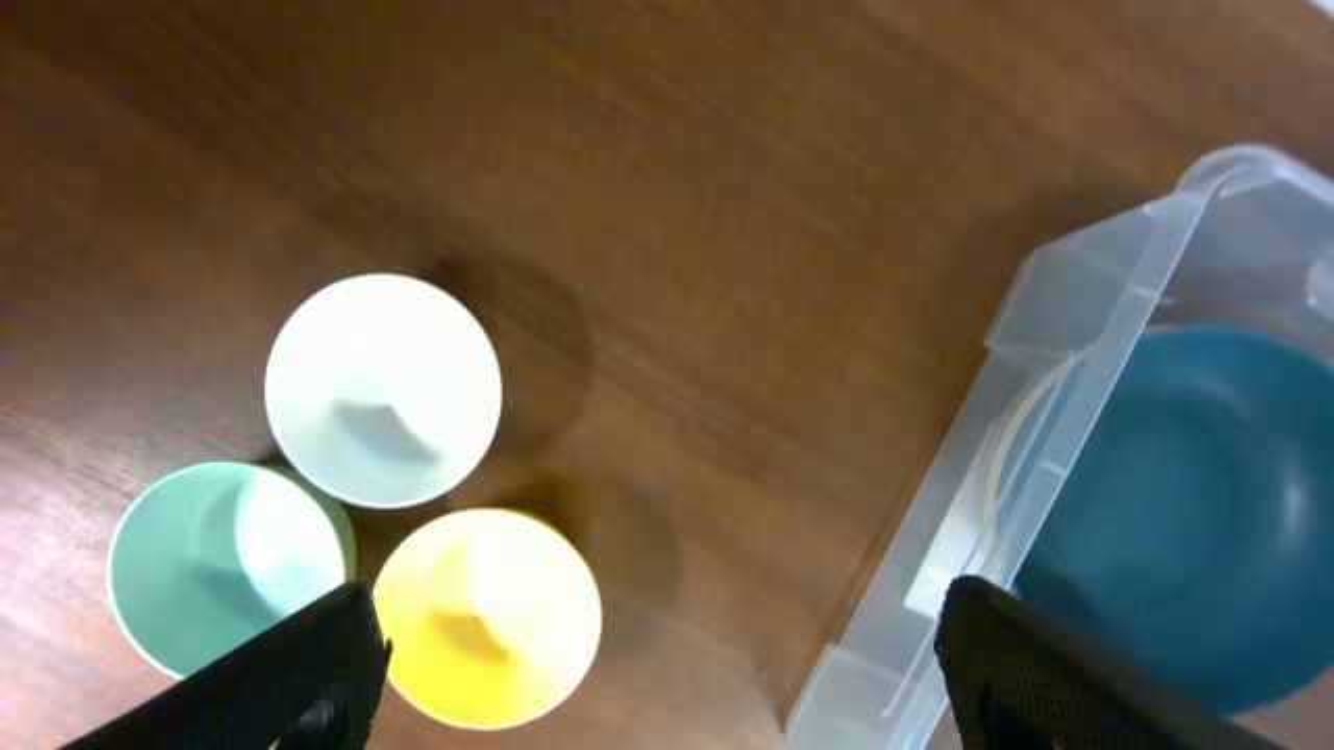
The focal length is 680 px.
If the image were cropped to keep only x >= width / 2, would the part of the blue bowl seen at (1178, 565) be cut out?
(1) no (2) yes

(1)

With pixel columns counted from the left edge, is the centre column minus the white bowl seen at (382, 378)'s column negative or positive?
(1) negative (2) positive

(2)

